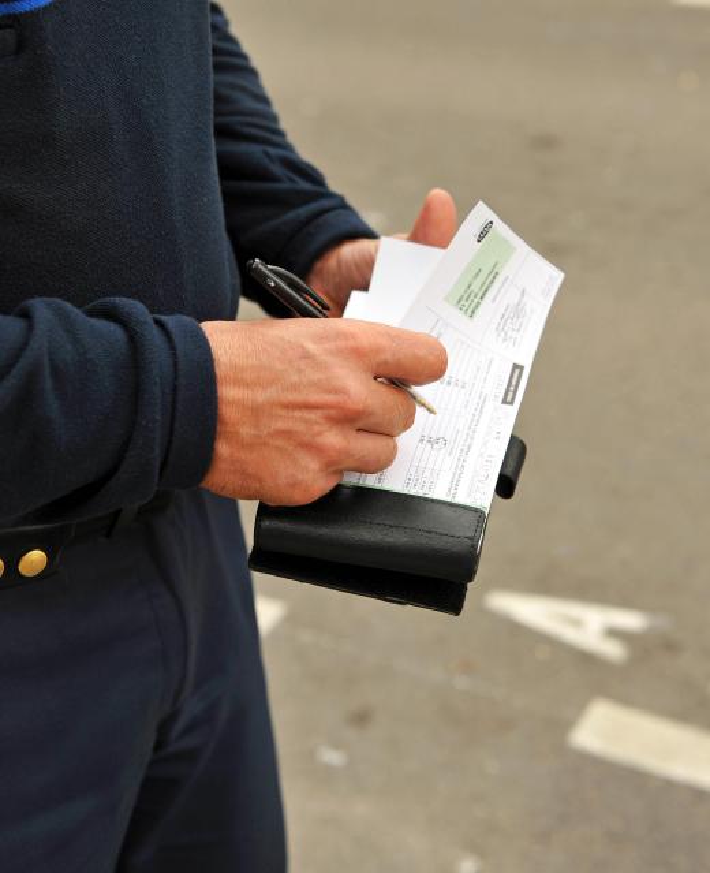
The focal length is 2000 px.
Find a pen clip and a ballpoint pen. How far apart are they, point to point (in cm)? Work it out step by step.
Pen clip: pixel (299, 286), depth ≈ 106.0 cm
Ballpoint pen: pixel (310, 308), depth ≈ 105.0 cm
Offset across the image ≈ 1.4 cm
Depth offset = 106.0 - 105.0 = 1.0 cm
Total distance = √(offset across the image² + depth offset²) = √(1.4² + 1.0²) = 1.7 cm
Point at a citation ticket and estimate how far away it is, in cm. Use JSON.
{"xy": [475, 342], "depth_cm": 107.3}
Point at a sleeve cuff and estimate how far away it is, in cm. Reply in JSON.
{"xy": [189, 405], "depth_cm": 97.8}
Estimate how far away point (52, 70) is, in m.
0.982
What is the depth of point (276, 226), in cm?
123.6
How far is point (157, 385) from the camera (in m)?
0.967
